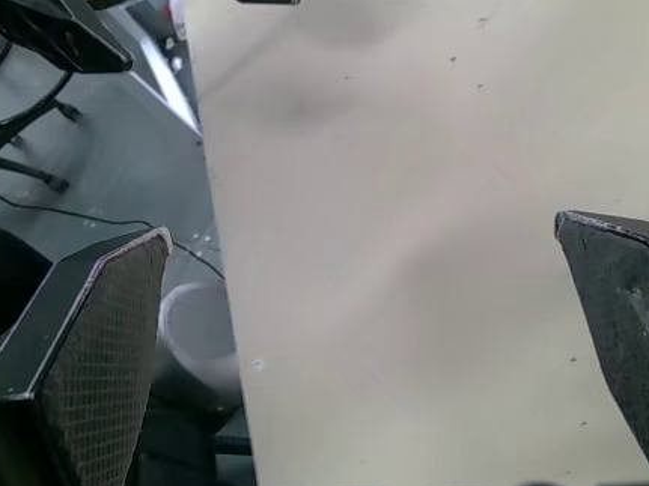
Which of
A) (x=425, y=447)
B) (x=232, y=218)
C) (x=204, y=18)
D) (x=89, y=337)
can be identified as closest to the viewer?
(x=89, y=337)

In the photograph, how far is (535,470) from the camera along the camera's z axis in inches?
5.66

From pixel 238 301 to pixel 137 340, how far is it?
13.7 centimetres

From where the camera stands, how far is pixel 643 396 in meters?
0.077

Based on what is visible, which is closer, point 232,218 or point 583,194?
point 583,194

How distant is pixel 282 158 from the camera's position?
0.248 m

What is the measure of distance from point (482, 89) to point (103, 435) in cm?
17.7

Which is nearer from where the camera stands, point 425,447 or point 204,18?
point 425,447

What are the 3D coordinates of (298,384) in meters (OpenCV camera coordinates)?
(-0.008, 0.046, 0.193)

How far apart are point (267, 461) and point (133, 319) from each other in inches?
4.54

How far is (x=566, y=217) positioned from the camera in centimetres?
10.5

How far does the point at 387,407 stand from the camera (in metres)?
0.172

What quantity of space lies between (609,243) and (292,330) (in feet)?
0.437

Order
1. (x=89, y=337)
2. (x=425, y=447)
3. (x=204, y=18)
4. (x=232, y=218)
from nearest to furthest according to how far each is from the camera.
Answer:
(x=89, y=337)
(x=425, y=447)
(x=232, y=218)
(x=204, y=18)

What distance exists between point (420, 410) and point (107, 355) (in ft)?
0.365

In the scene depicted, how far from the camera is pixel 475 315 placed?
6.71 inches

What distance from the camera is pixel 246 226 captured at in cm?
24.0

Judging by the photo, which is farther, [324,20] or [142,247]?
[324,20]

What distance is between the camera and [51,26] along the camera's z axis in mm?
171

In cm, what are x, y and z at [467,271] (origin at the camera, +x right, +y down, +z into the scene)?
(4.3, 0.8, 17.8)

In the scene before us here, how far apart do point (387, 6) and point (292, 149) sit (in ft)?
0.257

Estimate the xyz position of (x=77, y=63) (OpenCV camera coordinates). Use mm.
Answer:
(-75, -54, 175)

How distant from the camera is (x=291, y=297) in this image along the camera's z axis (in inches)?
8.30
